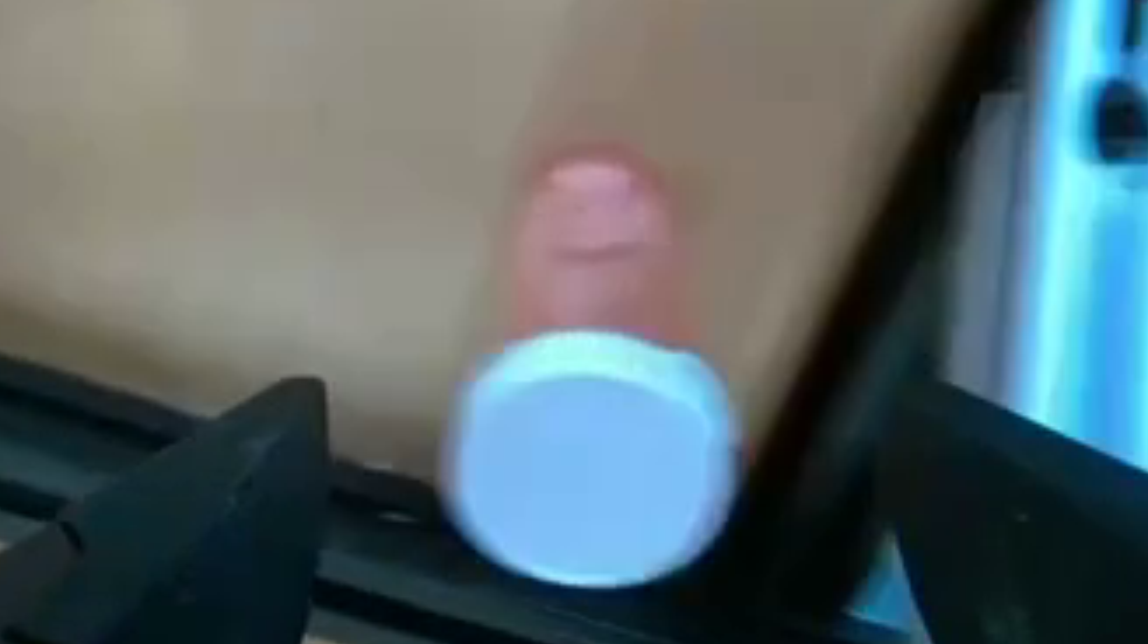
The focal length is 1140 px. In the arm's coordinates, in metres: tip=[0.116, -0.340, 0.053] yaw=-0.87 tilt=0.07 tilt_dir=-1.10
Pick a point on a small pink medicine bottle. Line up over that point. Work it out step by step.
Small pink medicine bottle: pixel (589, 477)
Spot straight below the gripper: (590, 437)
Gap right in the picture ≈ 0.000 m
Gap up in the picture ≈ -0.004 m
Picture right, in the arm's axes = (cos(yaw), sin(yaw)) = (cos(-0.87), sin(-0.87)) = (0.645, -0.764)
Picture up, in the arm's axes = (-sin(yaw), cos(yaw)) = (0.764, 0.645)
Move = gap right * picture right + gap up * picture up = 0.000 * (0.645, -0.764) + (-0.004) * (0.764, 0.645) = (-0.003, -0.003) m
Goal = tip + move = (0.116, -0.340) + (-0.003, -0.003) = (0.113, -0.343) m
Distance to move = sqrt((-0.003)^2 + (-0.003)^2) = 0.004 m
Lined up before moving (within 0.02 m)? 0.004 < 0.02, so yes
